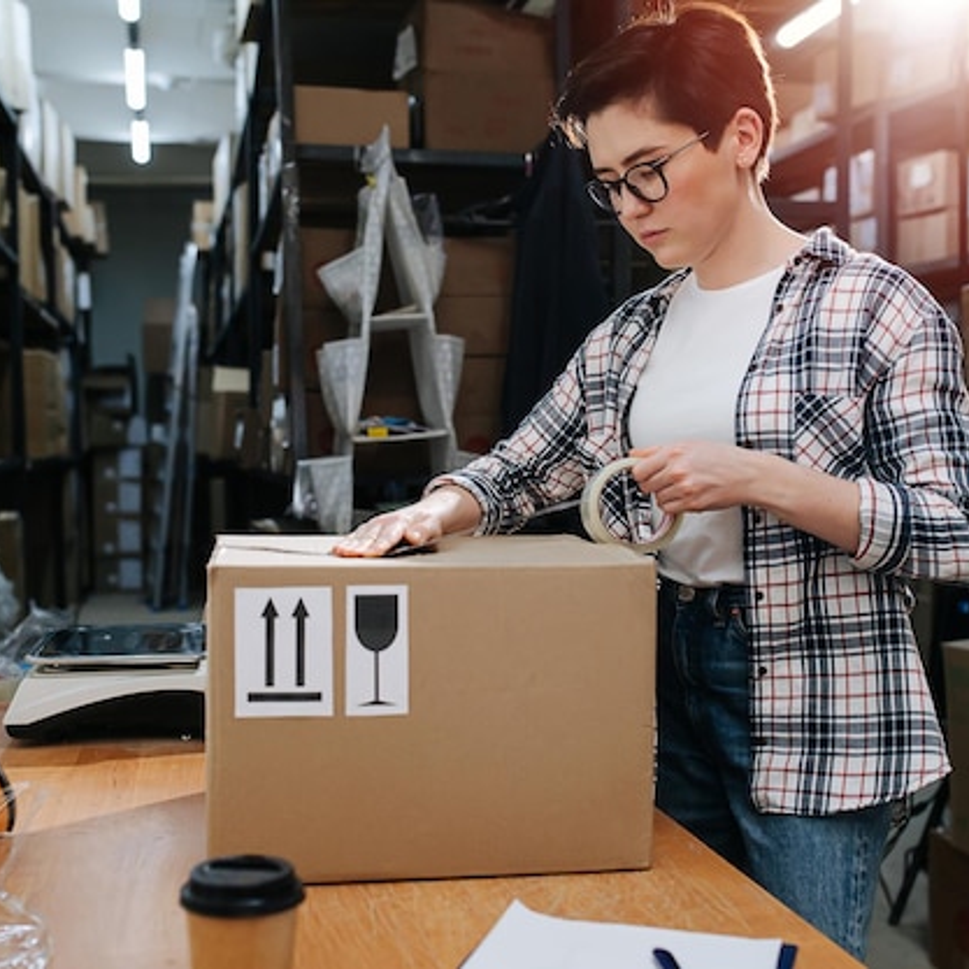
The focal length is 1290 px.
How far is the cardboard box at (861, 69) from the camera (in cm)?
444.9
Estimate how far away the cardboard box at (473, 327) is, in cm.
303.9
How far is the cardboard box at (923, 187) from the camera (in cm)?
425.0
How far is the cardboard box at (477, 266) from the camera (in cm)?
303.3
